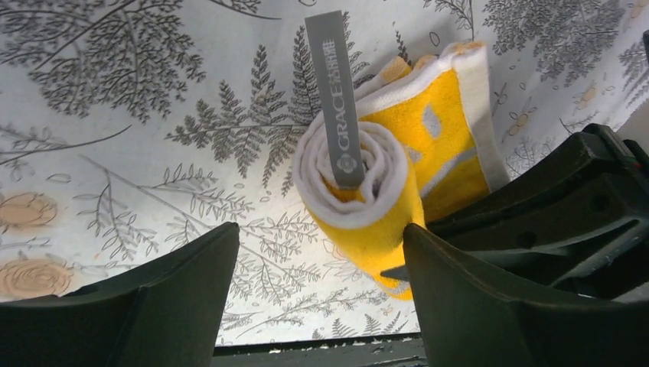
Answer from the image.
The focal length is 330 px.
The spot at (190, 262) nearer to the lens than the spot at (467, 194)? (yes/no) Yes
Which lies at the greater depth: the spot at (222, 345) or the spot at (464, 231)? The spot at (222, 345)
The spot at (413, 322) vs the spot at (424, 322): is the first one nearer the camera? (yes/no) No
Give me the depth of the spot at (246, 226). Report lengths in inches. 7.1 inches
